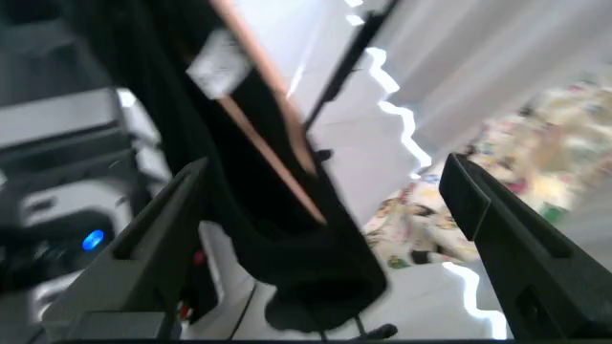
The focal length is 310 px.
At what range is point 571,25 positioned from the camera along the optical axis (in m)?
0.91

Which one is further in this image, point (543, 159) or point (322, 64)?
point (322, 64)

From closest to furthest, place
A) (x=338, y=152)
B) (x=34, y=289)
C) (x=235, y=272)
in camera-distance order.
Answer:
(x=34, y=289) → (x=235, y=272) → (x=338, y=152)

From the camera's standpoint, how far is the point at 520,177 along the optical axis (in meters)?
0.37

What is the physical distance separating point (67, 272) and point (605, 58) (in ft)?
4.25

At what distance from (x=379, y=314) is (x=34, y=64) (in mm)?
1227

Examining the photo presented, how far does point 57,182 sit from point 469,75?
1.40 m

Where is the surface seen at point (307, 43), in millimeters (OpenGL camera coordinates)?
(21, 659, -1576)

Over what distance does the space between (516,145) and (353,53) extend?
1.389 feet

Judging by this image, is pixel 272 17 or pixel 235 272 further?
pixel 272 17

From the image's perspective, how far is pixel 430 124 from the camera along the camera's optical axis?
1541 millimetres

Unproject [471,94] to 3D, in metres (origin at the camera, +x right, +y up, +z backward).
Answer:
(0.704, 0.328, -1.282)

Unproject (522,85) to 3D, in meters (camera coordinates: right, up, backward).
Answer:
(0.776, 0.309, -1.081)

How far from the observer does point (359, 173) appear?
1.38 m

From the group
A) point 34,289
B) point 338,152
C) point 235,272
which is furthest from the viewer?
point 338,152

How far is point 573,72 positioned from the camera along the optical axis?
0.93 metres

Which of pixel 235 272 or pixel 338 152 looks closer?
pixel 235 272

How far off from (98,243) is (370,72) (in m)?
1.51

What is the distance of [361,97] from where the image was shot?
154.1 cm

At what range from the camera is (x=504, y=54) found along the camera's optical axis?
1118 mm

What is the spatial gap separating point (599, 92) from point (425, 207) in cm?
24.8

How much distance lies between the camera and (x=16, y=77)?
0.38 meters

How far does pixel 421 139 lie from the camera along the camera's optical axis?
152.8cm
